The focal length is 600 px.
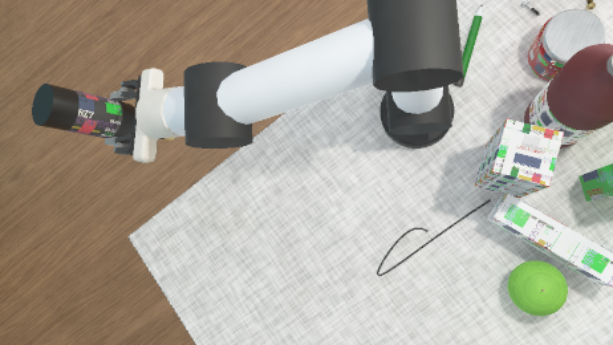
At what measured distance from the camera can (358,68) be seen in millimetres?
603

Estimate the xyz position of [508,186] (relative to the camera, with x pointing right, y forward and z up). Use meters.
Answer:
(0.271, 0.845, -0.017)

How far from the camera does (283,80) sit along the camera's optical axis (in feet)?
2.118

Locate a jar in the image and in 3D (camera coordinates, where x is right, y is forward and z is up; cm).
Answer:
(563, 40), at (34.8, 85.5, 18.3)

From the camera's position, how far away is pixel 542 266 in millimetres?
874

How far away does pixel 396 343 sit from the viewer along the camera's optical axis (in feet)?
3.108

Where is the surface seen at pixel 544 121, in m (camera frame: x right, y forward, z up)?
(0.317, 0.842, 0.071)

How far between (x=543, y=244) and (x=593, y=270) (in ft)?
0.222

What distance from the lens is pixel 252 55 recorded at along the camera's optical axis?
177.9 cm

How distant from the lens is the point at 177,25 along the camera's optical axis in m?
1.830

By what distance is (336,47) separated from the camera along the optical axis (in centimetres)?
61.0

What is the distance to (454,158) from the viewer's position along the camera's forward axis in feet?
3.160
